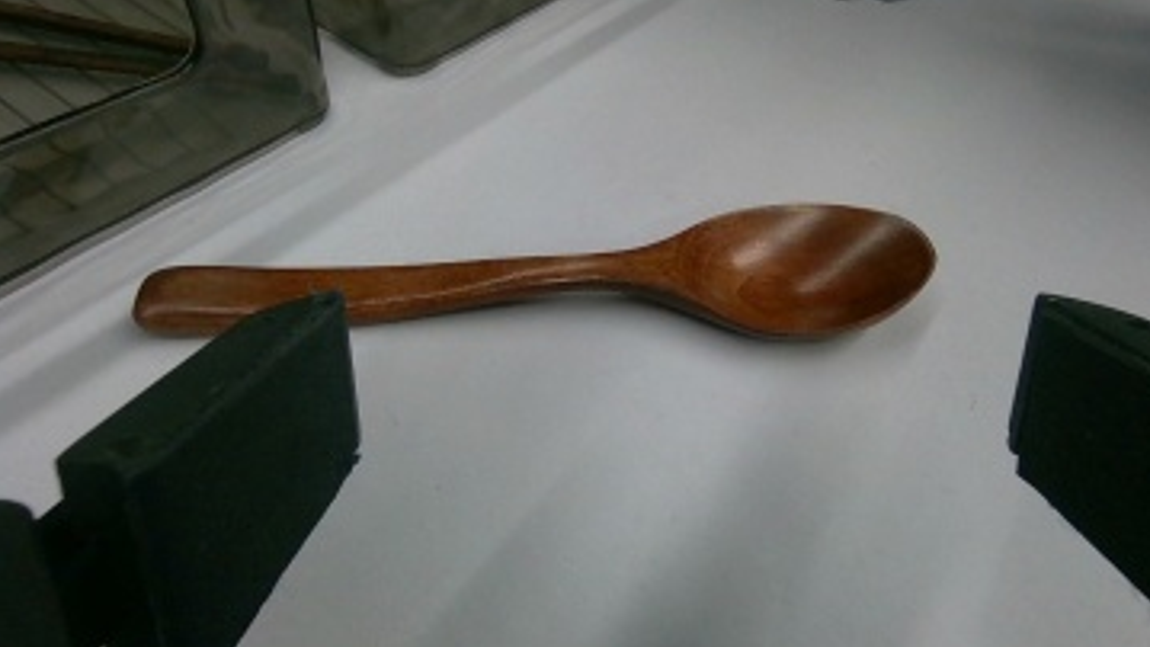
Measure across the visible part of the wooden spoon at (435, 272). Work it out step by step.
Real size ≈ 18.1 cm
Opposite edges: (152, 272), (930, 272)
Size in the image = 930 - 152 = 778 px
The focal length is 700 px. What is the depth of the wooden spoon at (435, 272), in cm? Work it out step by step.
Distance from the camera = focal length · real size / size in the image = 700 · 18.1 / 778 = 16.3 cm
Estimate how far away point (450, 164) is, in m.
0.198
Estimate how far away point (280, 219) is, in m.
0.176
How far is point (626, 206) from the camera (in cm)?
19.7
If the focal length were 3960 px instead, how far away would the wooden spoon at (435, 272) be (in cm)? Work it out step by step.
Distance from the camera = focal length · real size / size in the image = 3960 · 18.1 / 778 = 92.1 cm
